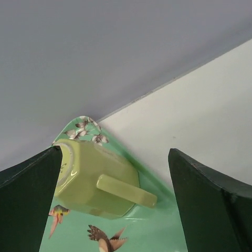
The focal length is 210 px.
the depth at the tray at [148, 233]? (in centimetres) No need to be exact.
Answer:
Approximately 24 cm
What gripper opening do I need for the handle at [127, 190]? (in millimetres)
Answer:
Approximately 15 mm
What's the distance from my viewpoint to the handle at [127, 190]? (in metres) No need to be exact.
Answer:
Approximately 0.21 m
